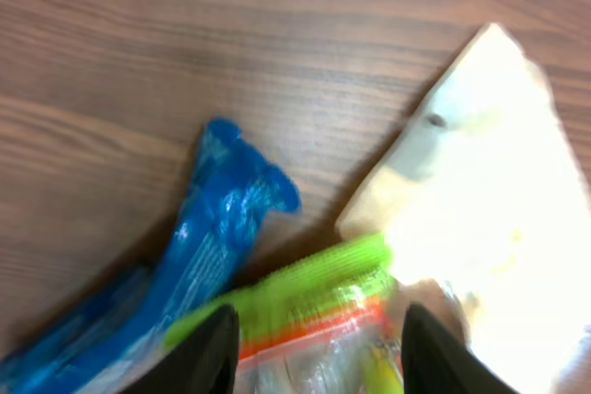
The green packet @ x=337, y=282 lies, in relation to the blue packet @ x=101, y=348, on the right side of it in the image.
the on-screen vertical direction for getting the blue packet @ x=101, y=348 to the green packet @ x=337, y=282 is up
